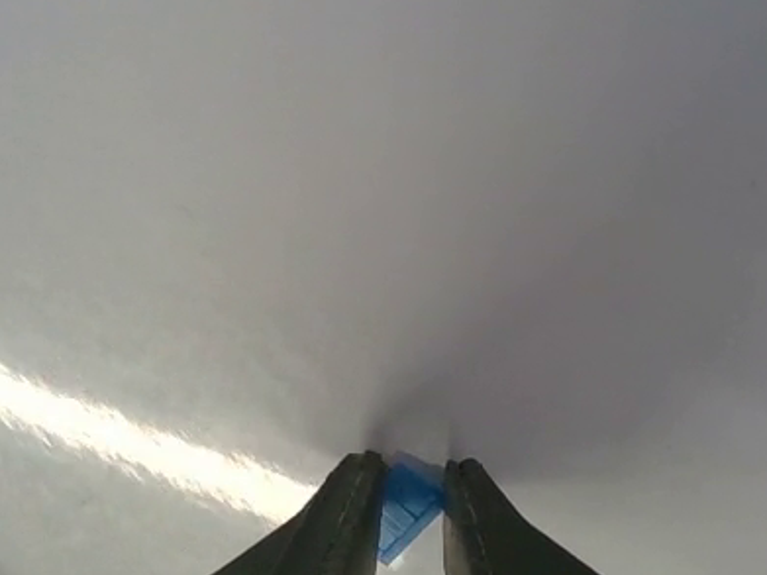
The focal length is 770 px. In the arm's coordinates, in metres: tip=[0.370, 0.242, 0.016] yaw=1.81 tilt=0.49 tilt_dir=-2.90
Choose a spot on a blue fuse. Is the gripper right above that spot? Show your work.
Blue fuse: pixel (412, 483)
Spot straight below the gripper: (396, 472)
Gap right in the image ≈ 0.004 m
Gap up in the image ≈ -0.002 m
Image right, in the arm's axes = (cos(yaw), sin(yaw)) = (cos(1.81), sin(1.81)) = (-0.237, 0.972)
Image up, in the arm's axes = (-sin(yaw), cos(yaw)) = (-0.972, -0.237)
Move = gap right * image right + gap up * image up = 0.004 * (-0.237, 0.972) + (-0.002) * (-0.972, -0.237) = (0.001, 0.004) m
New position = tip + move = (0.370, 0.242) + (0.001, 0.004) = (0.371, 0.246) m
Distance to move = sqrt(0.001^2 + 0.004^2) = 0.004 m
Lined up (within 0.02 m)? 0.004 < 0.02, so yes
